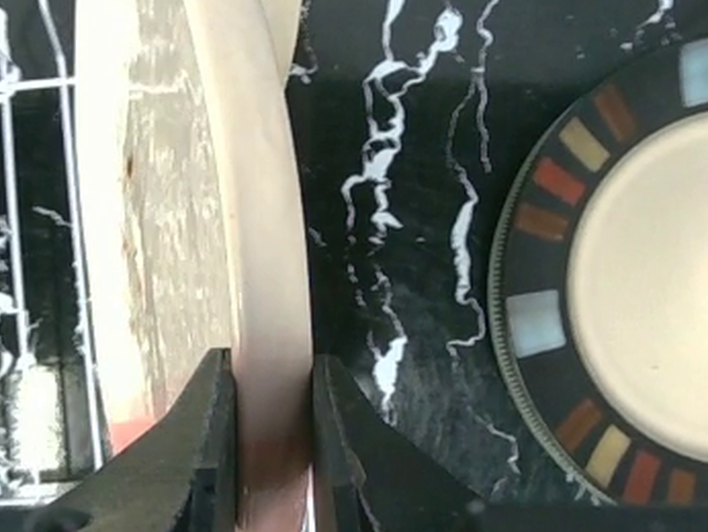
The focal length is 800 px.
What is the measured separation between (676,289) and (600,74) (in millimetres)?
107

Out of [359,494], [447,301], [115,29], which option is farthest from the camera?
[447,301]

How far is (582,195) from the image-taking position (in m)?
0.36

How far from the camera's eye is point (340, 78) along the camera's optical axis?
0.38 meters

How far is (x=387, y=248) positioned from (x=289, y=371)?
0.26m

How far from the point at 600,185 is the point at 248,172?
0.27 m

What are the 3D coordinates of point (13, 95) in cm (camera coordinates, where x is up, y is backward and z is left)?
(8.3, -37.6, 16.5)

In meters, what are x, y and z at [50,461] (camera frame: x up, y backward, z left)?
(-0.095, -0.375, 0.147)

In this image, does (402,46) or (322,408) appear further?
(402,46)

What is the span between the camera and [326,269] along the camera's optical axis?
1.256ft

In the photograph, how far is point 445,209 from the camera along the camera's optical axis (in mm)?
386

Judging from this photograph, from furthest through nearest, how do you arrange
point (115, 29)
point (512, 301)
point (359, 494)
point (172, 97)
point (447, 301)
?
1. point (447, 301)
2. point (512, 301)
3. point (115, 29)
4. point (172, 97)
5. point (359, 494)

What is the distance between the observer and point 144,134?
0.23 m

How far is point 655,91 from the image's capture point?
36.0cm

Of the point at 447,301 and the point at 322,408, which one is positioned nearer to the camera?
the point at 322,408

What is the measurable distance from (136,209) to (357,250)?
0.16 m

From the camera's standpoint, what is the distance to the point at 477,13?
1.273 feet

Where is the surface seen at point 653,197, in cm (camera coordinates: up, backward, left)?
(3.1, -37.0, -13.3)

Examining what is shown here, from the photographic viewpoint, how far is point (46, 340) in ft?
1.23

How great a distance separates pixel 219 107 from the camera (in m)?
0.12

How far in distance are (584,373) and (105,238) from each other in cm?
21.8

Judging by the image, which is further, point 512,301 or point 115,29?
point 512,301

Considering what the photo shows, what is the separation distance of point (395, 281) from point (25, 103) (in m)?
0.20
